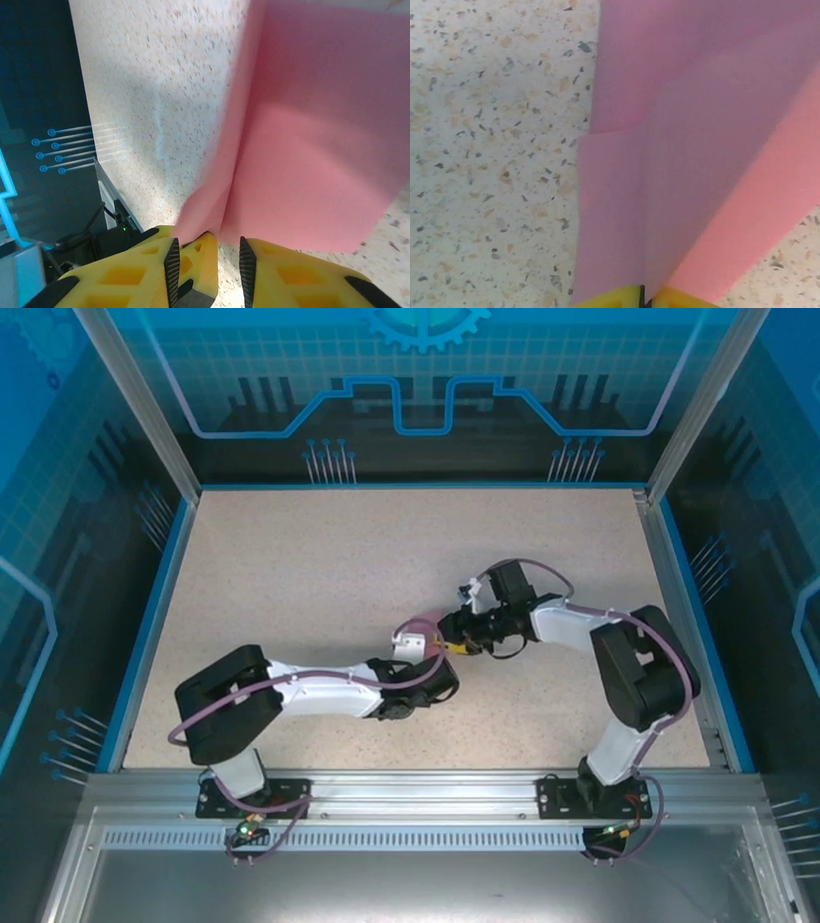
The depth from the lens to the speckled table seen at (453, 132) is 12.9 cm.
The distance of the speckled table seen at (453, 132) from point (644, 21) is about 7.7 cm.
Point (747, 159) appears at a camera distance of 11.9 cm.
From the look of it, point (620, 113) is 12.6 cm from the camera.
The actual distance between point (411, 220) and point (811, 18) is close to 15.4 cm.
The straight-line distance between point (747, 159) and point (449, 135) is 10.1 cm.
